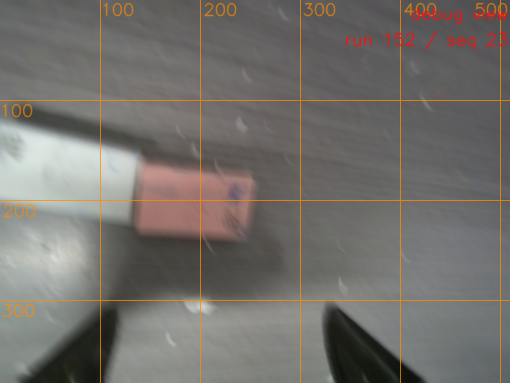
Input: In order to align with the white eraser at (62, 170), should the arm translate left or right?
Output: Left
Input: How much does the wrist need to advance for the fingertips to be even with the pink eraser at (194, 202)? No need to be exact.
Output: Roughly 1cm
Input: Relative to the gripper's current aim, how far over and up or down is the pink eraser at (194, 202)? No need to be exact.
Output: 1cm to the left / 5cm up
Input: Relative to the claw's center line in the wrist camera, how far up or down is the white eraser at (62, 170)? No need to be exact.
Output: 6cm up
